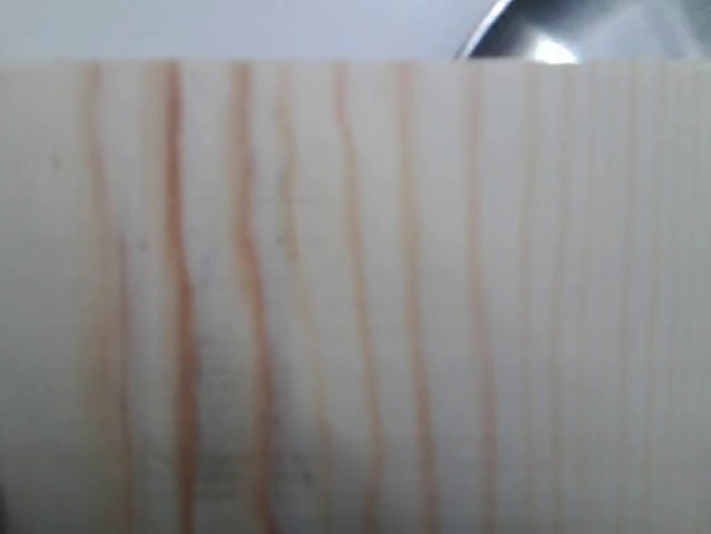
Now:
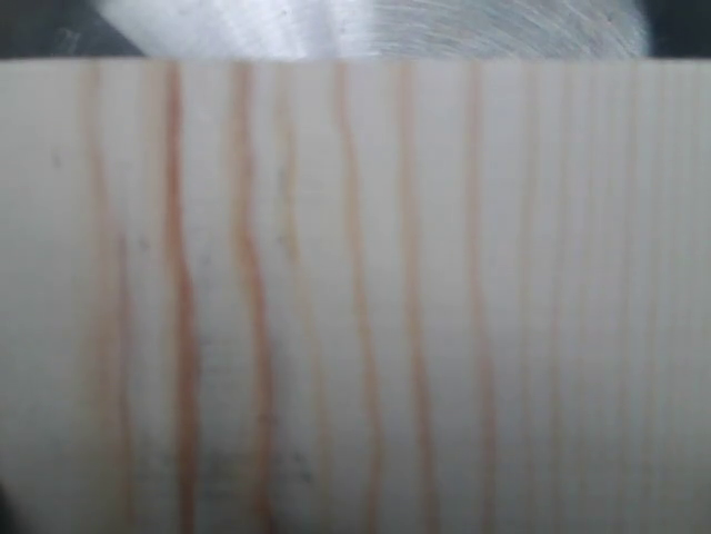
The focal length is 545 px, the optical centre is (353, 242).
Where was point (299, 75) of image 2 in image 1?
moved
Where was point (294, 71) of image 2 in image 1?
moved
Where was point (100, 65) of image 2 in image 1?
moved
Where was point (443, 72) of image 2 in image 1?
moved
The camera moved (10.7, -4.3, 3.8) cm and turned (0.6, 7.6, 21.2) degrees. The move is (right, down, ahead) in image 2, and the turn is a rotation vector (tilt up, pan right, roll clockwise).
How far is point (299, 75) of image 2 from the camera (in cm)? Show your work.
In image 1: it moved, so can't triangulate
Depth: about 5.0 cm
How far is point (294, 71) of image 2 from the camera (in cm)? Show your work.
In image 1: it moved, so can't triangulate
Depth: about 5.0 cm
